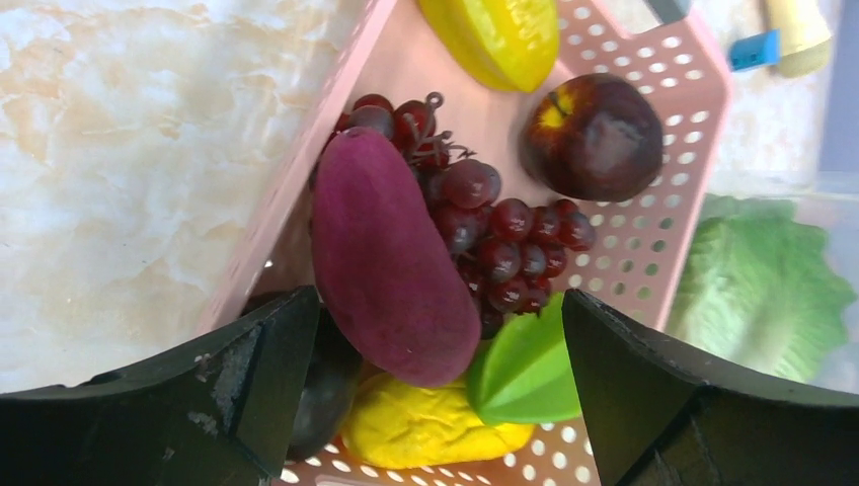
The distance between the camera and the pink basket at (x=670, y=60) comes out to 26.1 cm.
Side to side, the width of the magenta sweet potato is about 4.3 cm.
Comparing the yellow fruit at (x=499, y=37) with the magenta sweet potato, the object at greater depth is the yellow fruit.
